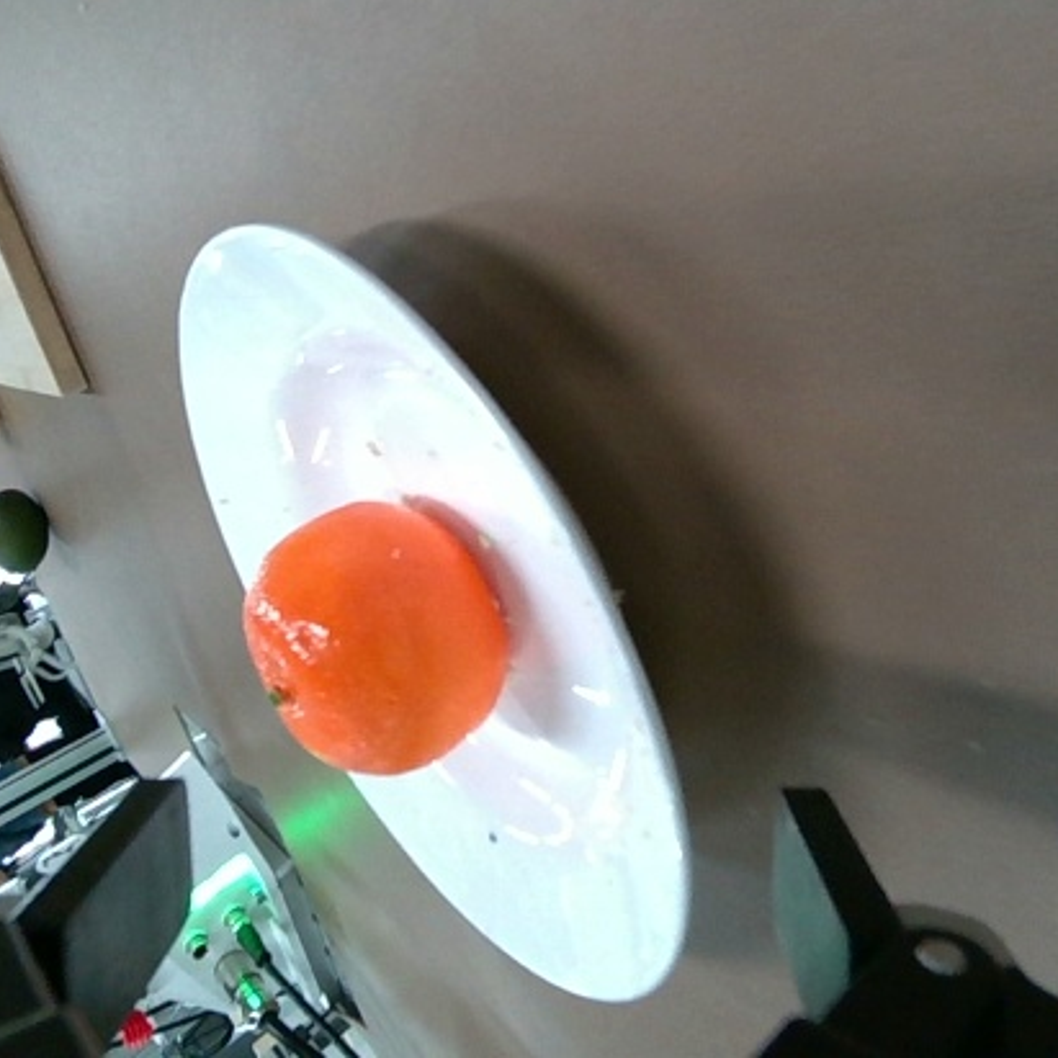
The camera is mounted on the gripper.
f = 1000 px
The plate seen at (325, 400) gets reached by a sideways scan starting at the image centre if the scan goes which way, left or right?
left
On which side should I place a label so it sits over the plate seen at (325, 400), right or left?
left
